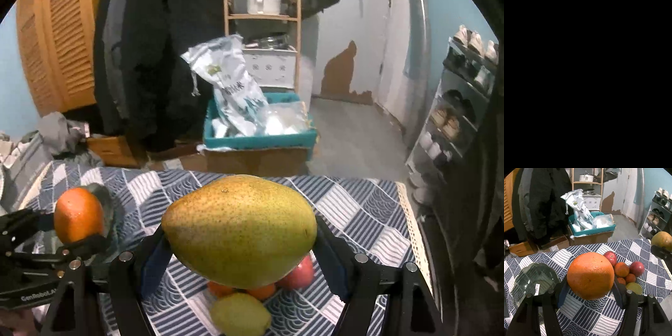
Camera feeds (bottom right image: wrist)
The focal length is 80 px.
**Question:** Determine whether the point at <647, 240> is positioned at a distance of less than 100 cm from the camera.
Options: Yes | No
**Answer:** Yes

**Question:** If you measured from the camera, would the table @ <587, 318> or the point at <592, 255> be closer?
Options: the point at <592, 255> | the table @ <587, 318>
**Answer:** the point at <592, 255>

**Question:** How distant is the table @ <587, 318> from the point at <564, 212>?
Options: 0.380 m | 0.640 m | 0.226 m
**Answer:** 0.640 m

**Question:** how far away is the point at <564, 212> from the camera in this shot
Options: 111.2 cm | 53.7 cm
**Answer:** 53.7 cm

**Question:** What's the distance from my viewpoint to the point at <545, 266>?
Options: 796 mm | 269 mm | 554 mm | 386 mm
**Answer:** 269 mm

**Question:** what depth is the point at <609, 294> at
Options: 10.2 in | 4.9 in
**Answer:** 10.2 in

